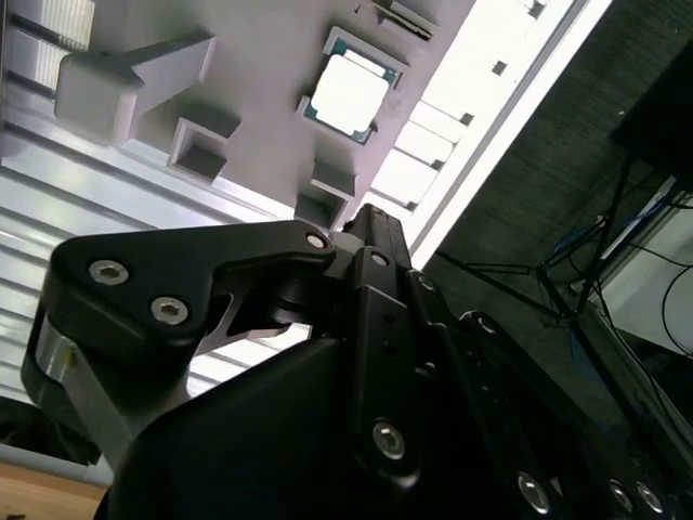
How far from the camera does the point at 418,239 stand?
0.370 metres

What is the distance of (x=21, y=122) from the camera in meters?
0.320

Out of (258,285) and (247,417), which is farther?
(258,285)

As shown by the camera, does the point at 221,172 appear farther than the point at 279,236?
Yes

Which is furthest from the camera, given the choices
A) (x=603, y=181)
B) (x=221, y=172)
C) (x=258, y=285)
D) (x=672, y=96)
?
(x=603, y=181)

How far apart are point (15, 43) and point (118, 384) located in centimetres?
33.4

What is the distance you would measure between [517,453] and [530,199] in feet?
4.271

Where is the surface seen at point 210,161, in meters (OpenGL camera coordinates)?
(-0.098, 0.069, -0.313)

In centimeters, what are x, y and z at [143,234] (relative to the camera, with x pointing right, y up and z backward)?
(-4.2, 0.5, -8.8)

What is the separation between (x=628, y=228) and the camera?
1.038 meters

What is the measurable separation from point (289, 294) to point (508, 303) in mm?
1470

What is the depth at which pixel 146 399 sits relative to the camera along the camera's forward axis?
0.232 ft

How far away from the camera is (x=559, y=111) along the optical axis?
111.5 centimetres

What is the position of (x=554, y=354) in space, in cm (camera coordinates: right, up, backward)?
(78.2, -36.6, -159.0)

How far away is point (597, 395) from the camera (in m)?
1.701

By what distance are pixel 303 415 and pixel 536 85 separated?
306 mm

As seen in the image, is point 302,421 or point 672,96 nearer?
point 302,421

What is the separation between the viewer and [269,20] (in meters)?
0.276

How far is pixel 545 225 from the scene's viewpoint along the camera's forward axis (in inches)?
51.18

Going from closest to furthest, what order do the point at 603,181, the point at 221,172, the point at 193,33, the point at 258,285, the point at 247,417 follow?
the point at 247,417
the point at 258,285
the point at 193,33
the point at 221,172
the point at 603,181

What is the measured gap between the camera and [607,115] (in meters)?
1.119

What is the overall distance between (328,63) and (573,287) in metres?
1.322

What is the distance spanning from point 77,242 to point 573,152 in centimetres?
132.1
